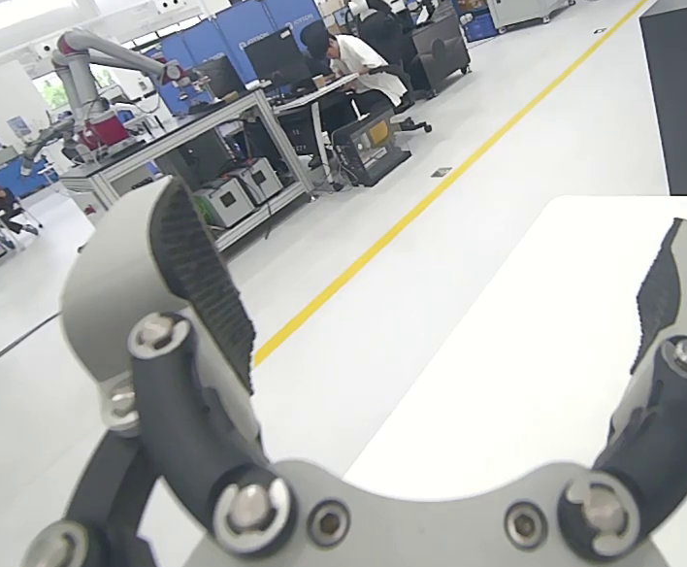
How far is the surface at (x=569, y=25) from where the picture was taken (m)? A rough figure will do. 4.35 meters.
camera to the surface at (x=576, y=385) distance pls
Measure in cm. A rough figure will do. 60 centimeters.
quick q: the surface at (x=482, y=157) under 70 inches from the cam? No.
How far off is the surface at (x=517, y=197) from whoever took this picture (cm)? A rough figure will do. 226 centimeters.
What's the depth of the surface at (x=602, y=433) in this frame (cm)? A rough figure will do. 54 centimeters.
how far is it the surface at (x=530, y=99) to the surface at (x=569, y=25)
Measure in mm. 2102 millimeters.
